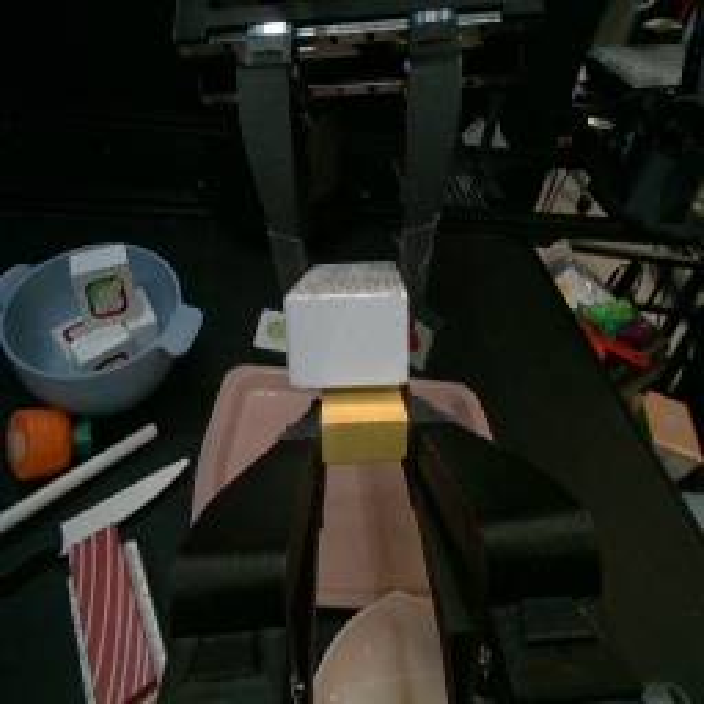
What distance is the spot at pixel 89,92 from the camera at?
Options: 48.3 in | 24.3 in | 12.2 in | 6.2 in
24.3 in
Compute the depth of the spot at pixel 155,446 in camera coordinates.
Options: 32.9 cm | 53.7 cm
32.9 cm
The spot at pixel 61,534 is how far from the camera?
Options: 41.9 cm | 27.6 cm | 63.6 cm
27.6 cm
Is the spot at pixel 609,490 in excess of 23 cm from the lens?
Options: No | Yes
Yes
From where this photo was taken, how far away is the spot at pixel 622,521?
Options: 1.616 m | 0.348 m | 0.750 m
0.348 m
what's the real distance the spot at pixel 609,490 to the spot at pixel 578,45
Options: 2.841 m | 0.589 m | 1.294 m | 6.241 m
0.589 m
